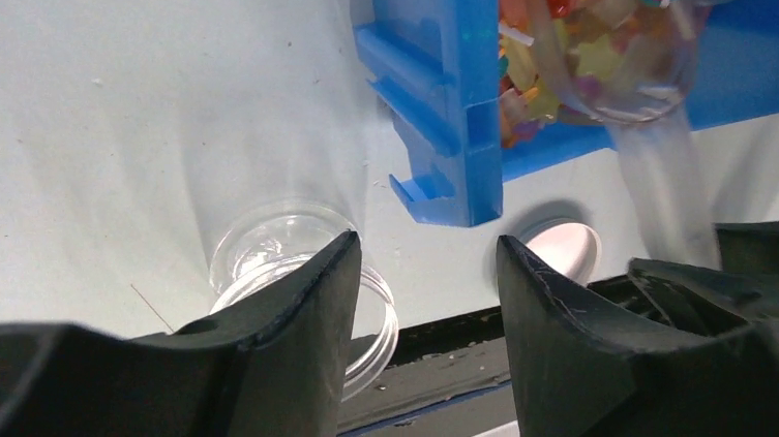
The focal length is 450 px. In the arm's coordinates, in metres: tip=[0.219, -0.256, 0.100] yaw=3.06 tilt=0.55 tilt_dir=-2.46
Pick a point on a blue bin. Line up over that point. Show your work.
Blue bin: at (427, 44)
Going straight down, the gripper lands at: (352, 142)
Gap right in the image ≈ 0.006 m
Gap up in the image ≈ 0.063 m
Image right, in the arm's axes = (cos(yaw), sin(yaw)) = (cos(3.06), sin(3.06)) = (-0.997, 0.082)
Image up, in the arm's axes = (-sin(yaw), cos(yaw)) = (-0.082, -0.997)
Move = gap right × image right + gap up × image up = 0.006 × (-0.997, 0.082) + 0.063 × (-0.082, -0.997) = (-0.011, -0.062) m
New position = tip + move = (0.219, -0.256) + (-0.011, -0.062) = (0.208, -0.318) m
Length of the move = √((-0.011)² + (-0.062)²) = 0.063 m
Already lined up (within 0.02 m)? 0.063 ≥ 0.02, so no
